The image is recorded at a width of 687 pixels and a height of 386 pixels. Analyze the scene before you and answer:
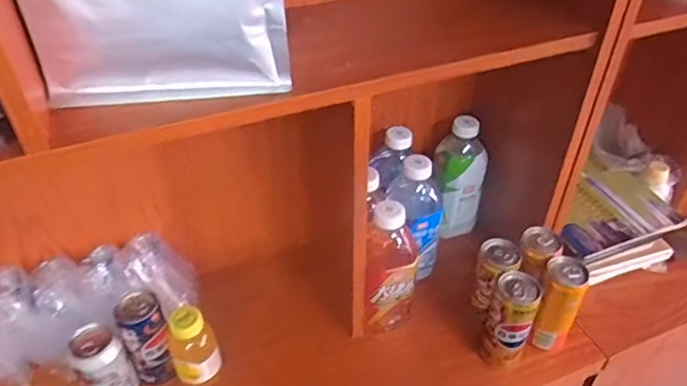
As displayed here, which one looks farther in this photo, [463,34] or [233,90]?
[463,34]

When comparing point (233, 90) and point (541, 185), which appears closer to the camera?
point (233, 90)

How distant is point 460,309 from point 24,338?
0.620 m

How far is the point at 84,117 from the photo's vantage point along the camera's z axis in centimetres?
52.6

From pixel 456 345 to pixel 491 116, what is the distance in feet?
1.176

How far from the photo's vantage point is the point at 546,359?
77.8 cm

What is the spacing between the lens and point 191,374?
0.715 m

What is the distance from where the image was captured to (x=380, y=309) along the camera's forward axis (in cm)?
74.4

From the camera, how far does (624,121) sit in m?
0.960

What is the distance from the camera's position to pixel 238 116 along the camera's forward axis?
526 millimetres

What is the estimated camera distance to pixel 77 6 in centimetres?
47.2

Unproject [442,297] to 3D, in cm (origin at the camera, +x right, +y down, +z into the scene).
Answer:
(15.9, 16.9, 87.8)

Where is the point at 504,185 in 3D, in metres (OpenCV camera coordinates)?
(0.280, -0.014, 0.951)

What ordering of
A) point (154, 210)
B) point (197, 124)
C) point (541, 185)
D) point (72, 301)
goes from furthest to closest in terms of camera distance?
point (541, 185) → point (154, 210) → point (72, 301) → point (197, 124)

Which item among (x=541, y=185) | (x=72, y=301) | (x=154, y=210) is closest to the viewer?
(x=72, y=301)

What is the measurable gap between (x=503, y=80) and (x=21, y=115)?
0.606 m

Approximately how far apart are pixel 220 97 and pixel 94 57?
116mm

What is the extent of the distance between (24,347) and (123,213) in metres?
0.215

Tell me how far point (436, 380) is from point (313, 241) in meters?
0.308

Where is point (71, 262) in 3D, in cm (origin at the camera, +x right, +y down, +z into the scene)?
(-37.7, 9.6, 75.6)

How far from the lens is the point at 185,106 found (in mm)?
538

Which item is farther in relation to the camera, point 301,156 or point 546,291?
point 301,156

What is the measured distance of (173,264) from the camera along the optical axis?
0.803 meters
